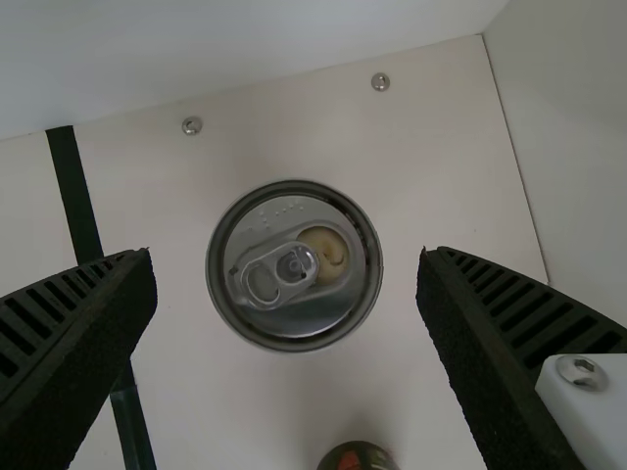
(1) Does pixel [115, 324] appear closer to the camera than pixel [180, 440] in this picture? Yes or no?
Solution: yes
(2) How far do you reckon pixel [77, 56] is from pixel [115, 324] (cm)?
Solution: 17.5 centimetres
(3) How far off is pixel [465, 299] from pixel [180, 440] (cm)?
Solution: 24.7 centimetres
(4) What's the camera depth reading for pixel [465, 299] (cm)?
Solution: 8.7 centimetres
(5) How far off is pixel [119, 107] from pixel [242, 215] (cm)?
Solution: 19.6 centimetres
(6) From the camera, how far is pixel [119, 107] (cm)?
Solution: 26.0 centimetres
